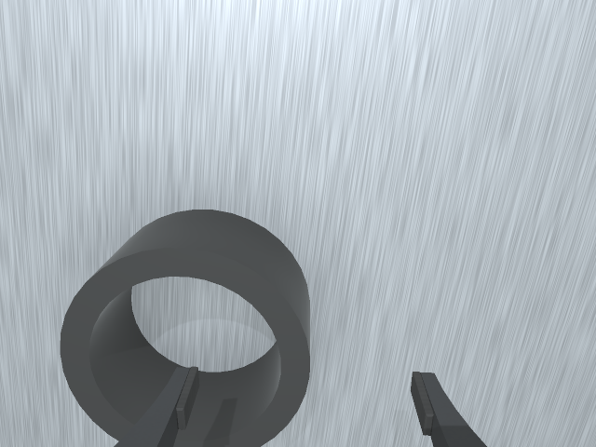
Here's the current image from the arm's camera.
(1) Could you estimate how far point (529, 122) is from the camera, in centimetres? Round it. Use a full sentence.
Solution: Point (529, 122) sits 21 centimetres from the camera.
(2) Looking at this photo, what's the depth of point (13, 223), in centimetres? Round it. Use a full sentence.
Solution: The range from the camera to point (13, 223) is 23 centimetres.
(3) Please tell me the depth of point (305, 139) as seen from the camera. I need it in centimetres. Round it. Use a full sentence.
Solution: From the lens, point (305, 139) is about 21 centimetres away.
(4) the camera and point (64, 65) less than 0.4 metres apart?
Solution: Yes
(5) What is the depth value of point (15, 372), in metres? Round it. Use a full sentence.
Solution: The camera sees point (15, 372) at a depth of 0.25 metres.
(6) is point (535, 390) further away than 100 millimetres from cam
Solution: Yes
